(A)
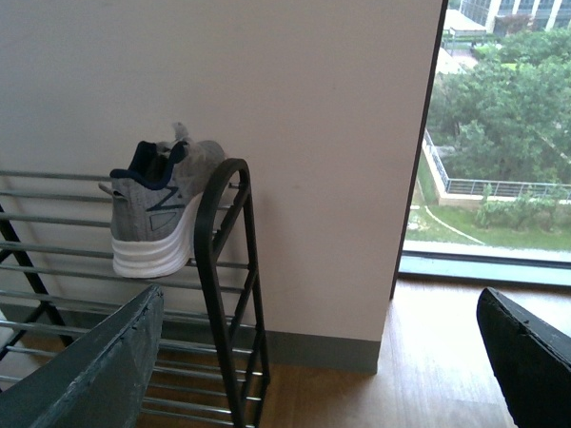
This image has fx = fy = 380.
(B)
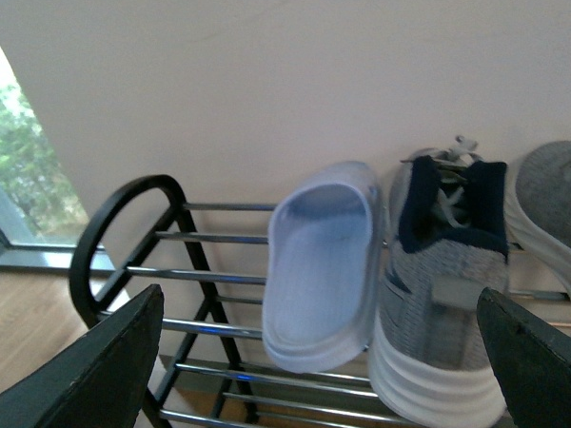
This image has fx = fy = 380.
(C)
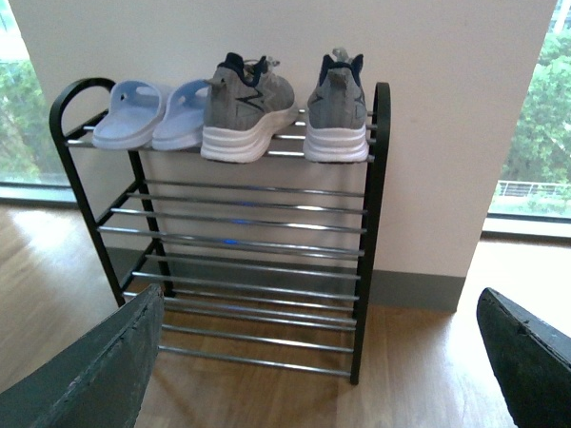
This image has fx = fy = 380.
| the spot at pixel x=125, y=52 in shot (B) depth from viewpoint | 0.40 m |
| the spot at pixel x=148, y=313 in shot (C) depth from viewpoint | 0.09 m |
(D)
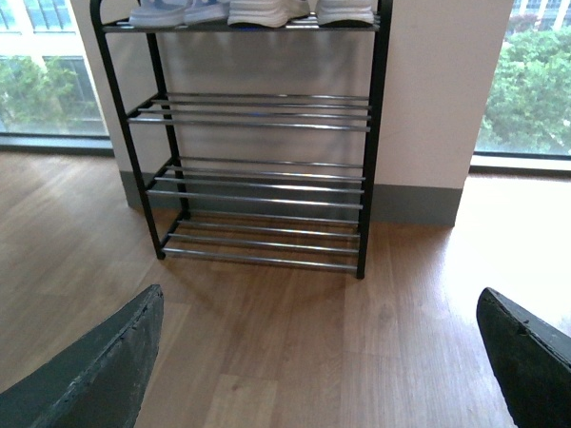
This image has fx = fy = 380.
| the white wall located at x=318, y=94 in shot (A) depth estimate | 0.50 m |
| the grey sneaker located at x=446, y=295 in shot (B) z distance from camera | 0.16 m |
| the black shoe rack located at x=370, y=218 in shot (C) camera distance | 0.54 m |
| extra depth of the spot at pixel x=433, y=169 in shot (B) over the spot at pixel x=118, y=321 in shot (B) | 0.16 m |
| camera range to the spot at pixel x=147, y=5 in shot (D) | 0.67 m |
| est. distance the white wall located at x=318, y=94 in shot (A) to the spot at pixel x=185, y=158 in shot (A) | 0.21 m |
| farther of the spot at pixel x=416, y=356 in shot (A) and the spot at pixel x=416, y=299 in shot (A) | the spot at pixel x=416, y=299 in shot (A) |
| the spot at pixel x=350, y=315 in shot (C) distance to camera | 0.94 m |
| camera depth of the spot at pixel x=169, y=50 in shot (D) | 0.86 m |
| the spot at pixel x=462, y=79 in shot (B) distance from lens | 0.35 m |
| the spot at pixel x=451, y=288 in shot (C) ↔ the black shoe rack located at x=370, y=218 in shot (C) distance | 0.47 m |
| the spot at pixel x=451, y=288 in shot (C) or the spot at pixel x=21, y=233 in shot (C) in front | the spot at pixel x=451, y=288 in shot (C) |
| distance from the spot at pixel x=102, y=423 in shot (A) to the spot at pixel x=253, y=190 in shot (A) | 0.53 m |
